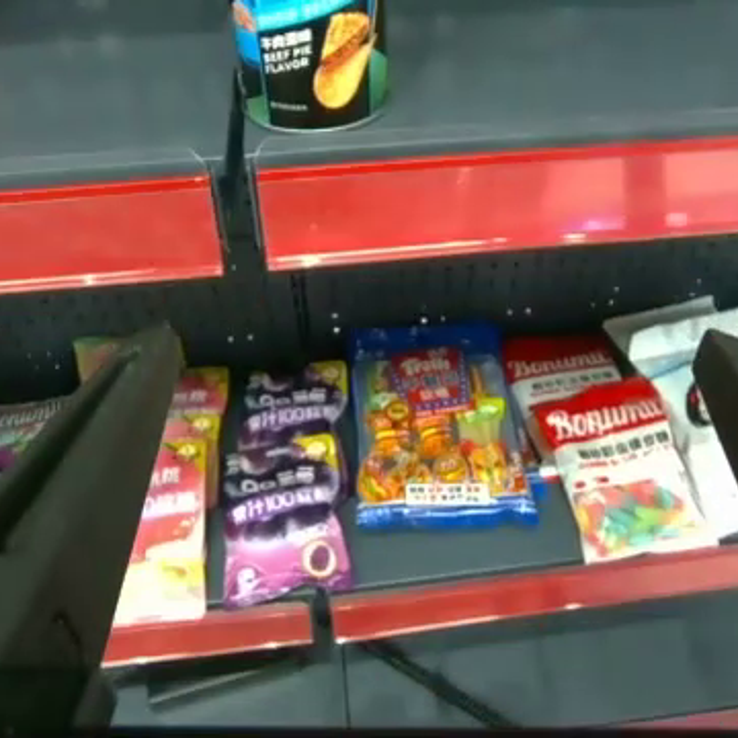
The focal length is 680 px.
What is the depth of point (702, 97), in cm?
29.2
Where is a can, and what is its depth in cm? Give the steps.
Position in the image: (312, 42)
Edge pixels: (238, 65), (386, 65)
Apparent size = 386 - 238 = 148 px
Actual size ≈ 5.9 cm
Depth = focal length × actual size / apparent size = 680 × 5.9 / 148 = 27.1 cm
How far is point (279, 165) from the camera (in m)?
0.265
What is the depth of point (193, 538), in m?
0.579
